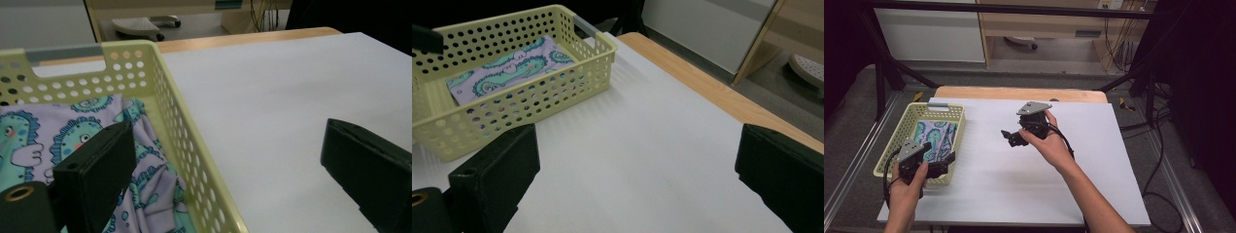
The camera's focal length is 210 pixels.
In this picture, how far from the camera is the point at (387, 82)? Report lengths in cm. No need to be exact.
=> 41 cm
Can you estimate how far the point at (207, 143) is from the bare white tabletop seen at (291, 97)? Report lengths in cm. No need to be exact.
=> 18 cm
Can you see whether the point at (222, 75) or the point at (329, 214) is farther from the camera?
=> The point at (222, 75)
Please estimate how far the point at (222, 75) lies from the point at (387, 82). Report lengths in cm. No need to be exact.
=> 33 cm
